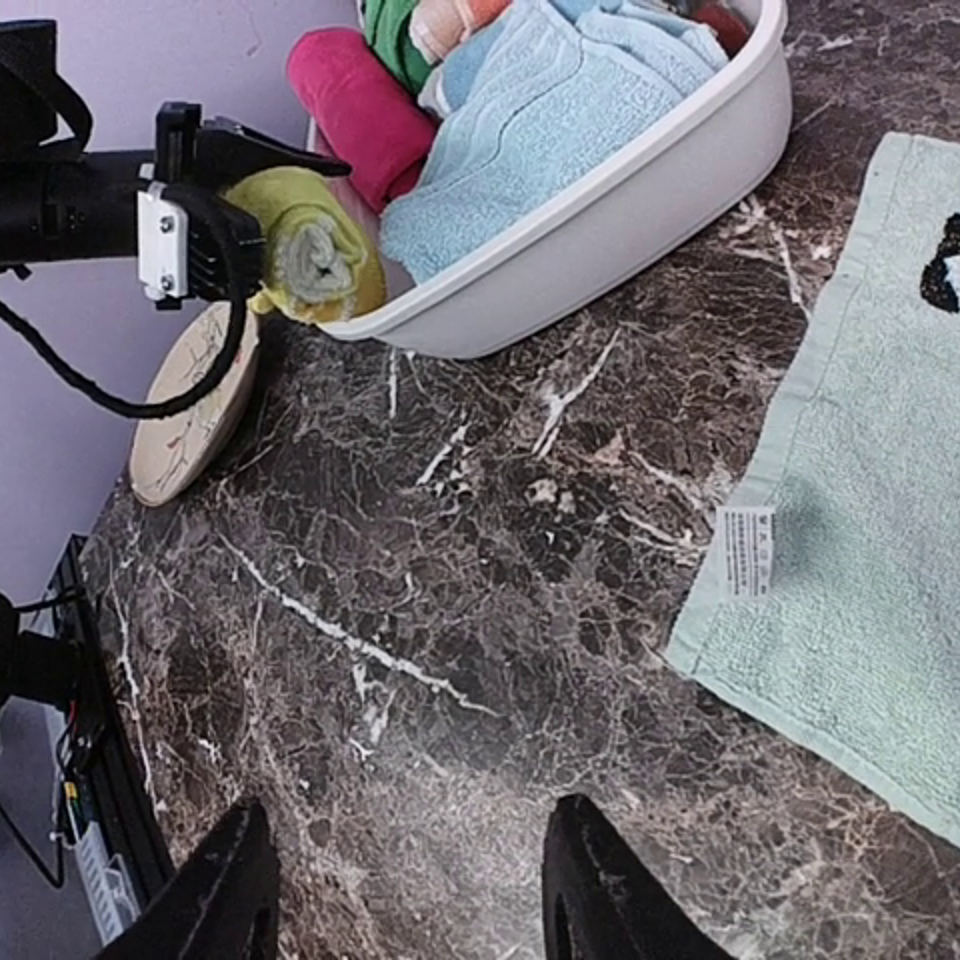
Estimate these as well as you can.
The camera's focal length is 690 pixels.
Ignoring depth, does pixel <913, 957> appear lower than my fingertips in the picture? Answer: Yes.
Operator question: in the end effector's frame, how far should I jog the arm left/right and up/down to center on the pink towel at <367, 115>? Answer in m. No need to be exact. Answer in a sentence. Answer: It's 0.03 m to the left and 0.13 m up in the gripper's frame.
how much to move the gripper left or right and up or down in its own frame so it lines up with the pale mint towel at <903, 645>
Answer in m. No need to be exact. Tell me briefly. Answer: It's 0.15 m to the right and 0.03 m down.
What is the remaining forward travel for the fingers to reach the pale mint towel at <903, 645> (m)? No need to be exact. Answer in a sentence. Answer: The remaining forward travel before the fingers are even with the pale mint towel at <903, 645> is 0.07 m.
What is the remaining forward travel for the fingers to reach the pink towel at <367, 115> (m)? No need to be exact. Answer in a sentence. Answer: The remaining forward travel before the fingers are even with the pink towel at <367, 115> is 0.40 m.
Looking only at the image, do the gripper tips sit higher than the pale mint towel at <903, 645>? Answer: No.
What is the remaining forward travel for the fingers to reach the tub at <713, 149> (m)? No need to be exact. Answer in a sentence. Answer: The remaining forward travel before the fingers are even with the tub is 0.20 m.
